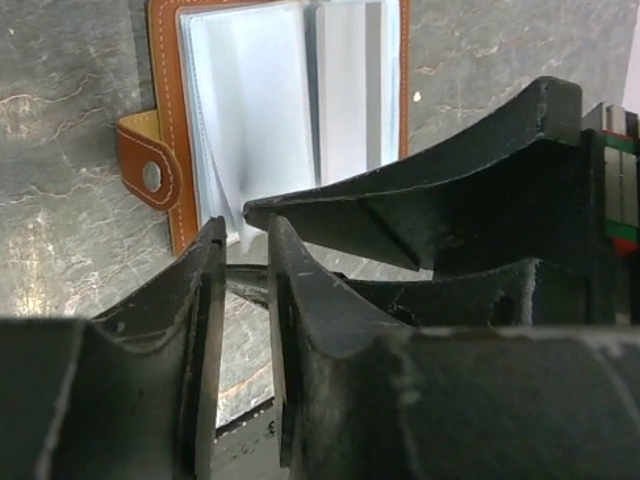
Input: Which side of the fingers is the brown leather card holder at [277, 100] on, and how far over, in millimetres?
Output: It comes to 13 mm right.
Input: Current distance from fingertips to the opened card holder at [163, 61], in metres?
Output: 0.072 m away.
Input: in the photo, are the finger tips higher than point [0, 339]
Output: Yes.
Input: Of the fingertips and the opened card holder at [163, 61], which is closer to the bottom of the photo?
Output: The fingertips are nearer the bottom of the photo than the opened card holder at [163, 61].
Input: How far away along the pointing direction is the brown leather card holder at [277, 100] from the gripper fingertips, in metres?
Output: Still 0.081 m.
